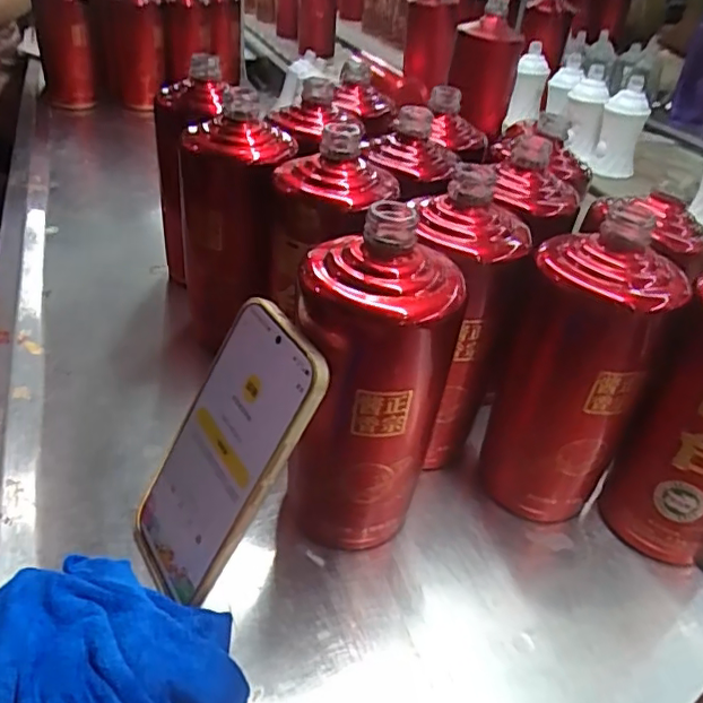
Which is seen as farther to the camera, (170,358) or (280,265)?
(170,358)

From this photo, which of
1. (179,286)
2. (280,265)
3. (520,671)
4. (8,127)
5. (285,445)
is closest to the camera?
(285,445)

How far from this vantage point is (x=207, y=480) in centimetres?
33.6

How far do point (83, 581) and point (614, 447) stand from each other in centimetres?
29.7

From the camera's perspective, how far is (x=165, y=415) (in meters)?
0.45

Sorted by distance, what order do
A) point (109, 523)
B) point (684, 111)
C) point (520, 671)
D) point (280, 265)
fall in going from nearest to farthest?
1. point (520, 671)
2. point (109, 523)
3. point (280, 265)
4. point (684, 111)

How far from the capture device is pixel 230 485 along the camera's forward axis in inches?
12.56

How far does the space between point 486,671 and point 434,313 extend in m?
0.19

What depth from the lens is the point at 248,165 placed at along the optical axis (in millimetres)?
418

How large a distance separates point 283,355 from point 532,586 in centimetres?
20.5

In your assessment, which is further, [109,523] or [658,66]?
[658,66]

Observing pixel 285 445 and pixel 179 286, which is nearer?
pixel 285 445

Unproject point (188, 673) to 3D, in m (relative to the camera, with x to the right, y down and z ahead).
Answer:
(-0.072, 0.143, 0.283)

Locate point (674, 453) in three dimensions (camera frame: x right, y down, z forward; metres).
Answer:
(0.178, 0.056, 0.353)

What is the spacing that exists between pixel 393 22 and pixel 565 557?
112.3 cm

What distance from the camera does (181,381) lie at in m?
0.48

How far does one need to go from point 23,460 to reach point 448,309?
0.947ft

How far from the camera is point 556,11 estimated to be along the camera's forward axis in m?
0.94

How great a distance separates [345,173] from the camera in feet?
1.27

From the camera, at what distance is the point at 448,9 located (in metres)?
0.88

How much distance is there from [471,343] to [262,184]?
0.541 ft

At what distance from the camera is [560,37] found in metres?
1.00

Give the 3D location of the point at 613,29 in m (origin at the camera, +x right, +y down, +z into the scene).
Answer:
(0.558, -0.686, 1.362)
